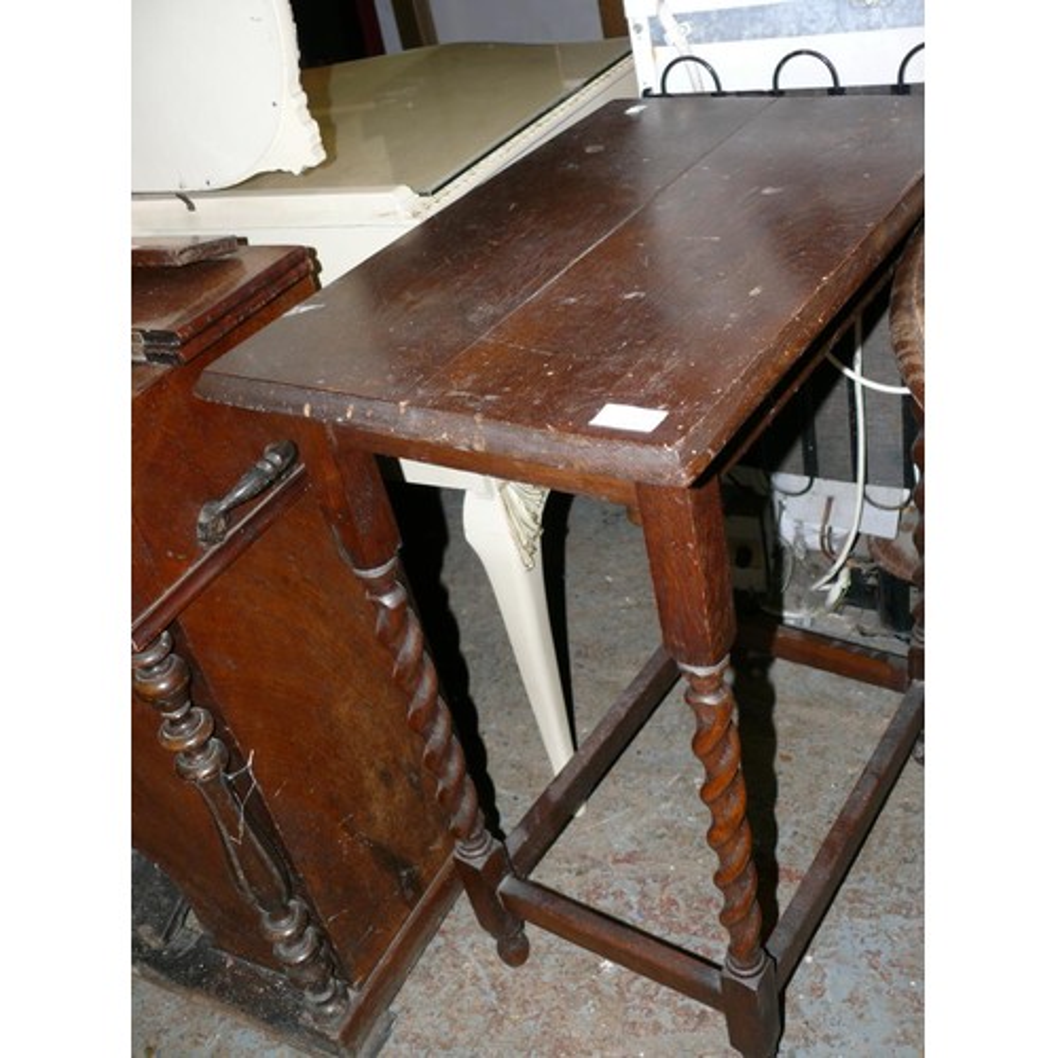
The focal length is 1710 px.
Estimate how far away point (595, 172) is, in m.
1.910
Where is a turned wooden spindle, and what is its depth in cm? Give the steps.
Pixel: (413, 669)
Edge pixels: (329, 428), (515, 961)
Span in the image = sqrt((515 - 329)**2 + (961 - 428)**2) = 565 px
Physical span ~ 61.0 cm
Depth = focal length * physical span / span in the image = 1710 * 61.0 / 565 = 184.6 cm
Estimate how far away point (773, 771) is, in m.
2.300
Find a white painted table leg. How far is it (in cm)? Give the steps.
Pixel: (513, 587)
Edge pixels: (477, 475), (570, 756)
Span in the image = sqrt((570 - 477)**2 + (756 - 475)**2) = 296 px
Physical span ~ 36.8 cm
Depth = focal length * physical span / span in the image = 1710 * 36.8 / 296 = 212.6 cm
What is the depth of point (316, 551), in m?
1.940
